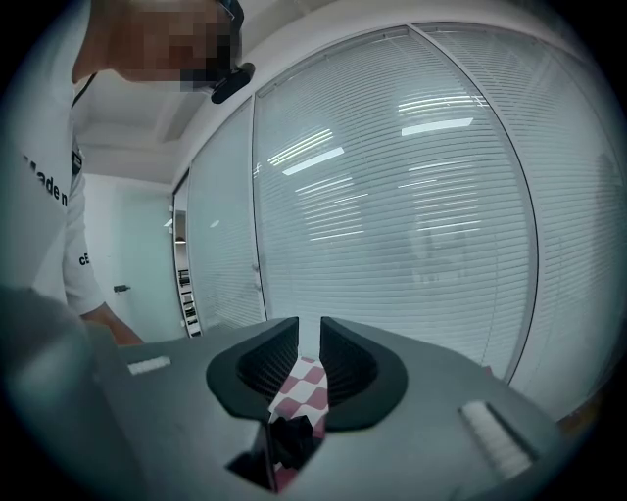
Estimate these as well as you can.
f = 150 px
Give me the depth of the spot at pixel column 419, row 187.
38.3 cm
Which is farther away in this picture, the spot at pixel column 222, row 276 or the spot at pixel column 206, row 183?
the spot at pixel column 206, row 183
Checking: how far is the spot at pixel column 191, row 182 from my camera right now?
130.1 cm
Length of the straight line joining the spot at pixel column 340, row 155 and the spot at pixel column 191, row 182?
172.9 cm
